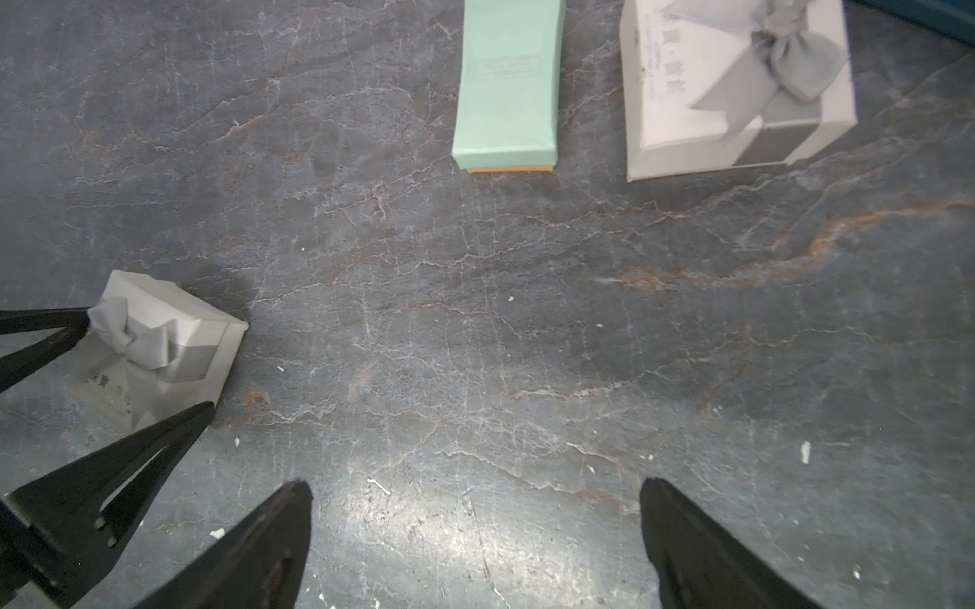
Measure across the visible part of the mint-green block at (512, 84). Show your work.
Physical size ≈ 4.8 cm
Opposite edges: (460, 82), (558, 87)
Apparent size = sqrt((558 - 460)^2 + (87 - 82)^2) = 98 px
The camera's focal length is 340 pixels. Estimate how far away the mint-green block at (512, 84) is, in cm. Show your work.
Depth = focal length * physical size / apparent size = 340 * 4.8 / 98 = 16.7 cm
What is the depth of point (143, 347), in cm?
18.4
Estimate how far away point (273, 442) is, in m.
0.21
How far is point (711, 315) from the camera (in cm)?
16.1
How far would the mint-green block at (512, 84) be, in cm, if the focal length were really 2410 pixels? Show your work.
Depth = focal length * physical size / apparent size = 2410 * 4.8 / 98 = 118.0 cm
